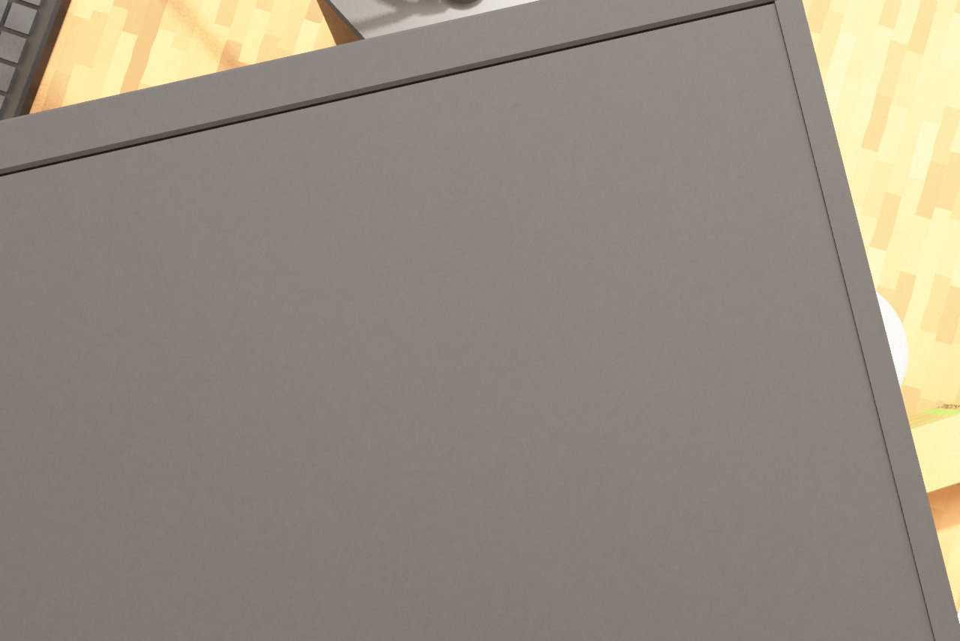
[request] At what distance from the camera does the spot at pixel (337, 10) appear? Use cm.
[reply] about 50.1 cm
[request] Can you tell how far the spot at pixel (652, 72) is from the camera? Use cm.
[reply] about 24.8 cm
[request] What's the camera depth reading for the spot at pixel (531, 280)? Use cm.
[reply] about 24.5 cm
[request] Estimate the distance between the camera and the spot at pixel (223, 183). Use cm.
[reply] about 24.7 cm
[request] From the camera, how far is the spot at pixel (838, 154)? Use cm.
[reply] about 24.6 cm
